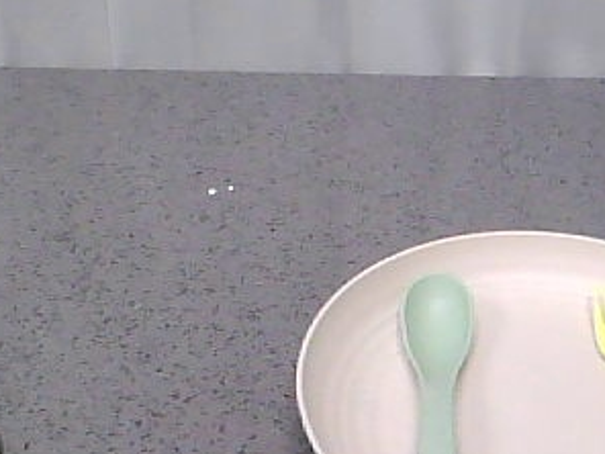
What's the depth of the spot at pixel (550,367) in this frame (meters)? 0.470 m
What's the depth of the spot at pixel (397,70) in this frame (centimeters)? 77.0 cm
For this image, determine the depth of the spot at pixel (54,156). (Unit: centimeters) 67.1 cm
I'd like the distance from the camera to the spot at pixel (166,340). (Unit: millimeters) 504 mm
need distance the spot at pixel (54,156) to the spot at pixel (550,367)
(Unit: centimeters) 36.3 cm
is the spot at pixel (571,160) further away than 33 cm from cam yes
